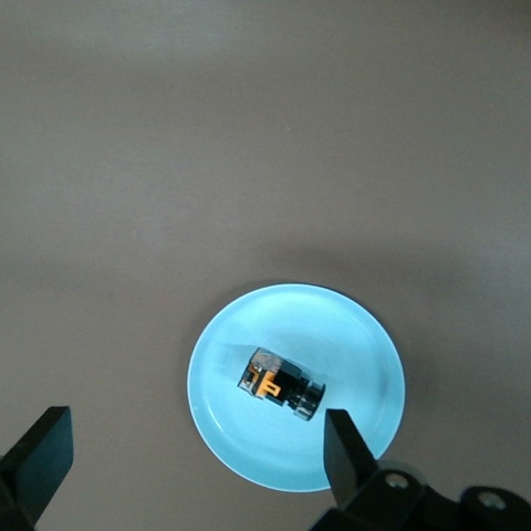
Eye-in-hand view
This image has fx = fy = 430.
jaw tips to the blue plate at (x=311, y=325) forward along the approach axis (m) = 0.213
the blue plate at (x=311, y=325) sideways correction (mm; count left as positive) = -86
